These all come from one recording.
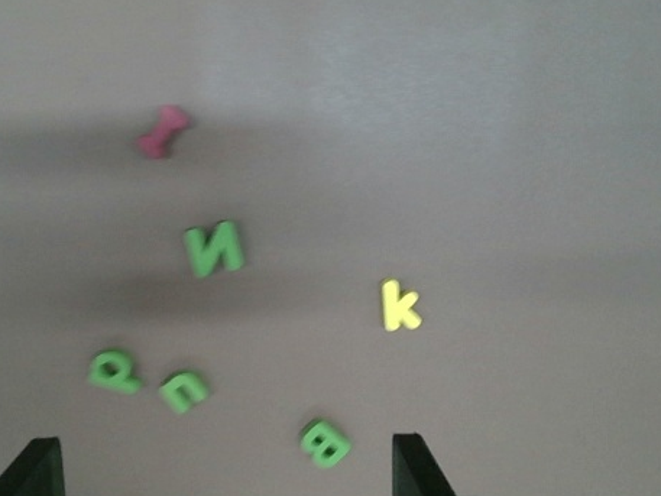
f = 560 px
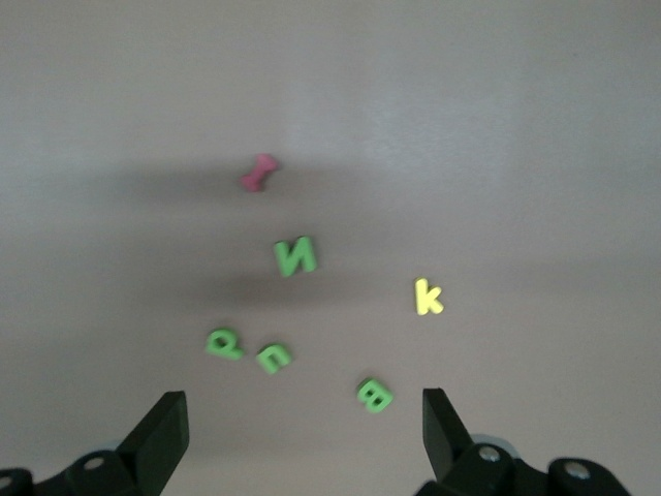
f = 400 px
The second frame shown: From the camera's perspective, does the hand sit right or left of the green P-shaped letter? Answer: right
